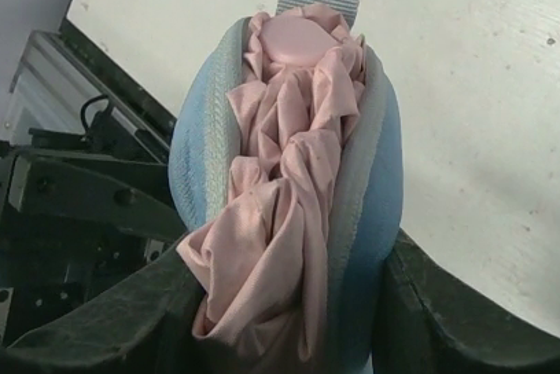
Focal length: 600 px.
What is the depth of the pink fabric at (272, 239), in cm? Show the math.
Real size: about 2.3 cm
Edge pixels: (196, 229), (325, 246)
Apparent size = sqrt((325 - 196)^2 + (246 - 229)^2) = 130 px
Distance = focal length * real size / apparent size = 600 * 2.3 / 130 = 10.6 cm
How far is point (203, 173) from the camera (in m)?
0.115
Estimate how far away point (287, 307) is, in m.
0.101
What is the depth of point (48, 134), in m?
0.524
